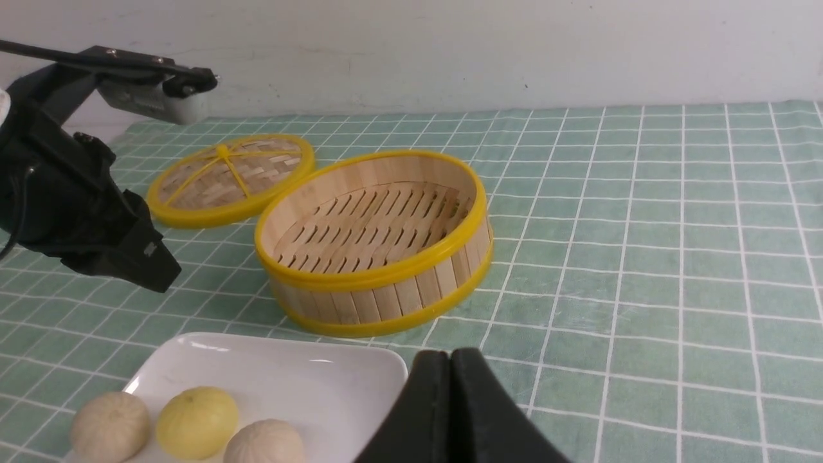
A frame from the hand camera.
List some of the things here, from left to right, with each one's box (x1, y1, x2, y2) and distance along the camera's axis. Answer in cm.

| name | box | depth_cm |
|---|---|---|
| beige round object | [69, 392, 150, 463] | 41.6 |
| white plastic tray | [124, 333, 408, 463] | 45.1 |
| yellow round object | [146, 134, 314, 228] | 75.4 |
| yellow round object | [156, 386, 239, 460] | 40.2 |
| round wooden basket | [255, 151, 493, 337] | 57.2 |

